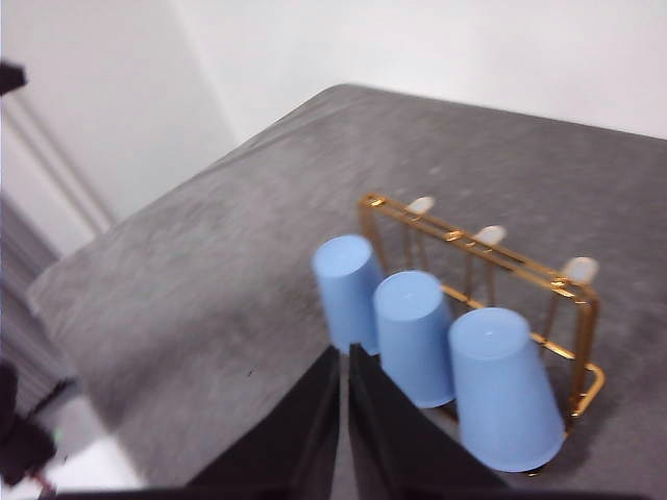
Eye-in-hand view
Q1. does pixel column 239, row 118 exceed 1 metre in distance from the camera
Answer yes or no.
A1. yes

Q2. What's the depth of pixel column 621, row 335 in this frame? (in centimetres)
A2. ~47.1 centimetres

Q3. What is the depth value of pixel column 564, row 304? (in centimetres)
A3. ~51.3 centimetres

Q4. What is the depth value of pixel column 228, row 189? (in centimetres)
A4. ~86.7 centimetres

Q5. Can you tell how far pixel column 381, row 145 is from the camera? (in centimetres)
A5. ~84.8 centimetres

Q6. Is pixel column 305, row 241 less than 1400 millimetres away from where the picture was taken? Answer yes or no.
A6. yes

